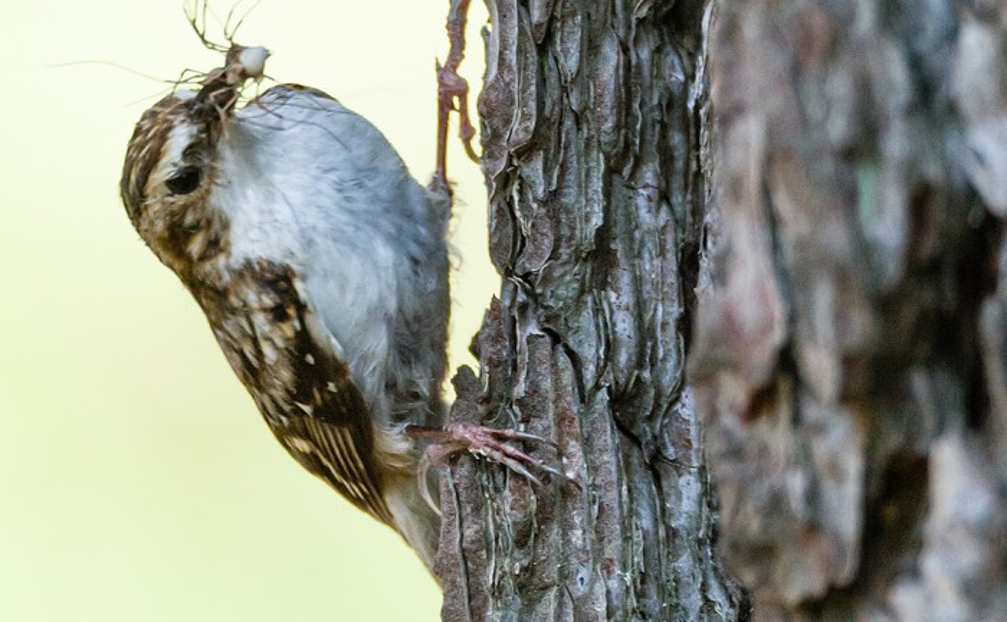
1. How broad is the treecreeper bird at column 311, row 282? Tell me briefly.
About 0.044 m.
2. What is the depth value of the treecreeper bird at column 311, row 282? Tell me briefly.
Close to 0.281 m.
